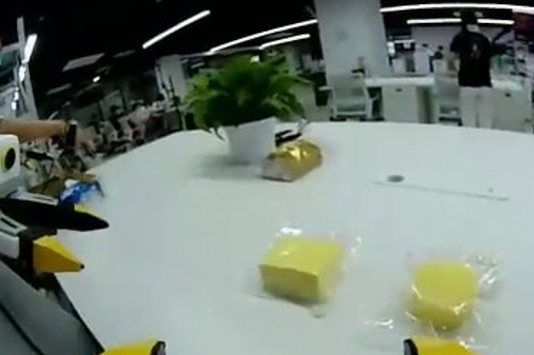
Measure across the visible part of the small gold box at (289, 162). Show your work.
True size ≈ 15.2 cm
Opposite edges: (266, 178), (315, 145)
Size in pixels = sqrt((315 - 266)^2 + (178 - 145)^2) = 59 px
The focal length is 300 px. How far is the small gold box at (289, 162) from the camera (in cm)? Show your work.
Distance = focal length * true size / size in pixels = 300 * 15.2 / 59 = 77.3 cm
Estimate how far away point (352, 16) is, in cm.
458.8
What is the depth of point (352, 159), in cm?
80.0
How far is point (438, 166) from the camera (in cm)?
65.8
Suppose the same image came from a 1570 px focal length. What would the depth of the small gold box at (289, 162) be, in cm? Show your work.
Distance = focal length * true size / size in pixels = 1570 * 15.2 / 59 = 404.5 cm
